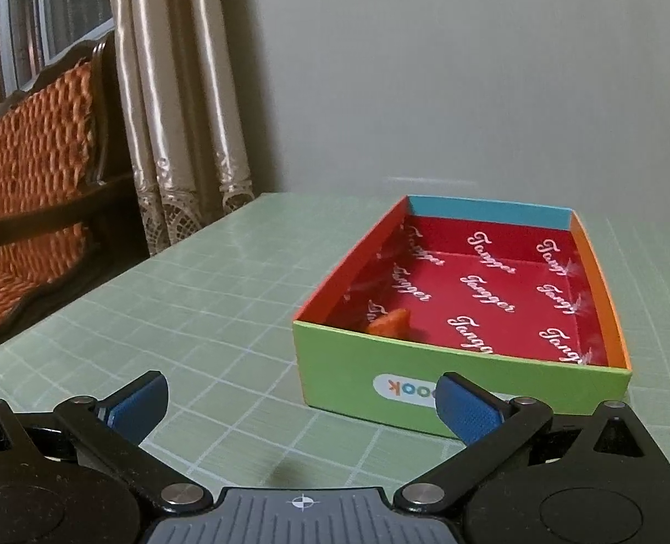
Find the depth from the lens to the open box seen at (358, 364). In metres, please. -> Roughly 0.200 metres
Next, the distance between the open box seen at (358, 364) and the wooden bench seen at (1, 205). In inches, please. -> Roughly 53.3 inches
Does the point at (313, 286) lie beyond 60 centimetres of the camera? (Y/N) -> N
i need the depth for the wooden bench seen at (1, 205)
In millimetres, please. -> Roughly 985 millimetres
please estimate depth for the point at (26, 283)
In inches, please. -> Roughly 35.2 inches
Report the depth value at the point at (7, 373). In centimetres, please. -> Roughly 26.2 centimetres
